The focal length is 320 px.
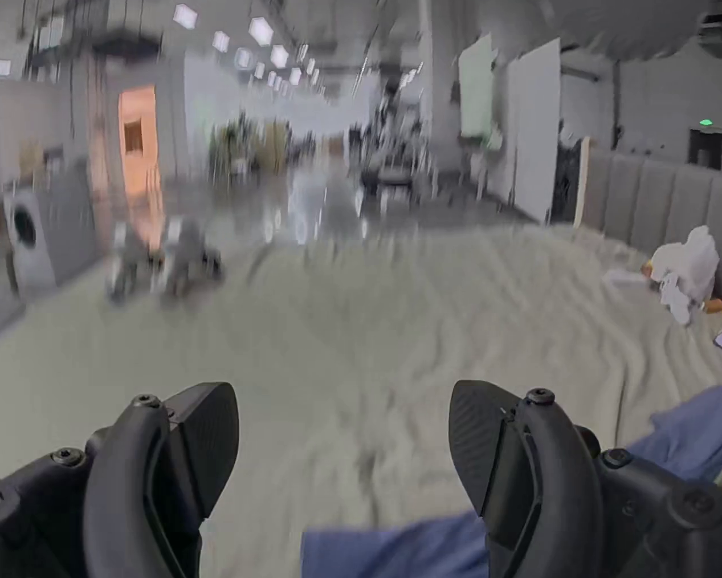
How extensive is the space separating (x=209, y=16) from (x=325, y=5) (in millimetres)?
2694

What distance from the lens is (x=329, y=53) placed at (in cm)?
603.8

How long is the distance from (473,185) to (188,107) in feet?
19.43

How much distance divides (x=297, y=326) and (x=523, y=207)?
11.075ft

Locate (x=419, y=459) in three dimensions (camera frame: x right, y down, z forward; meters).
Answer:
(0.074, 0.216, 0.373)

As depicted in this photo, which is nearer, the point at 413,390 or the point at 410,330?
the point at 413,390

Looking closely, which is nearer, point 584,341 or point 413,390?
point 413,390

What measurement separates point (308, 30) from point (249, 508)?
833.0cm

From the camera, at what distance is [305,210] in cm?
387.1

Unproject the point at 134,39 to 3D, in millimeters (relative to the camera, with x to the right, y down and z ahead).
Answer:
(-4482, -4741, 3938)

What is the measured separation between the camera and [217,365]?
0.53 metres

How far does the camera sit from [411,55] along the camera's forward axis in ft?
19.46

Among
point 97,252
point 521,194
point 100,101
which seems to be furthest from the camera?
point 100,101

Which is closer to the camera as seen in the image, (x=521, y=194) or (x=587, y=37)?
(x=587, y=37)

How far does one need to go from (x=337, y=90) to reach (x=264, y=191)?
3358mm

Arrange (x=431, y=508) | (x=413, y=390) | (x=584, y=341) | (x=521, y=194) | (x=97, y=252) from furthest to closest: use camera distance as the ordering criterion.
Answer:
1. (x=521, y=194)
2. (x=97, y=252)
3. (x=584, y=341)
4. (x=413, y=390)
5. (x=431, y=508)

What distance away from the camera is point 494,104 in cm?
358.9

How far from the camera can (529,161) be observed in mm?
2967

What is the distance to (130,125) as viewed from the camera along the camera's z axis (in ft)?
17.30

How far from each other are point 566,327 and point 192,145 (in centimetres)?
727.2

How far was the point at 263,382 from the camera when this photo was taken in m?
0.50

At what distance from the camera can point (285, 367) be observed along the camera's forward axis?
536mm

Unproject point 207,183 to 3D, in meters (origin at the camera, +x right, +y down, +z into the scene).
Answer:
(-3.161, -2.108, 5.893)
